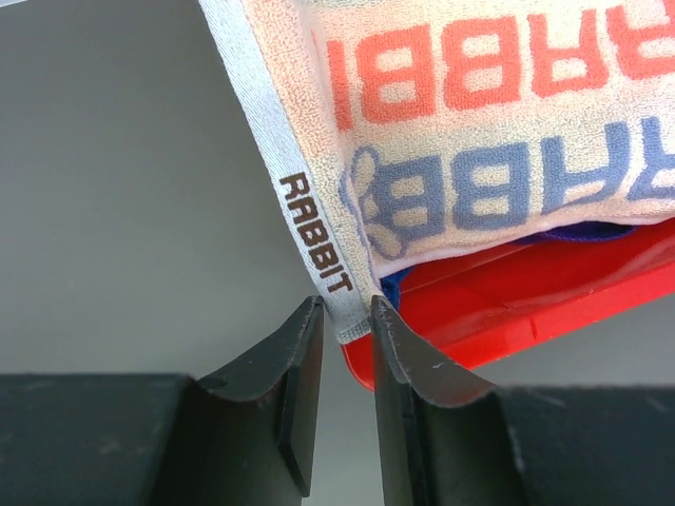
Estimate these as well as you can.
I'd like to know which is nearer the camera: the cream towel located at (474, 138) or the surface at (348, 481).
The cream towel located at (474, 138), I think.
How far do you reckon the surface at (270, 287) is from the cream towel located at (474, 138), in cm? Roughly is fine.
13 cm
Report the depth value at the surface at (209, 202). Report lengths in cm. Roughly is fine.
Somewhere near 22 cm.
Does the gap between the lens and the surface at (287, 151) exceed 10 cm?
yep
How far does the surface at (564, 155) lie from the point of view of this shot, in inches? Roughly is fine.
7 in or so.
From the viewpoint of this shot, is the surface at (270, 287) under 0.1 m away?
nope
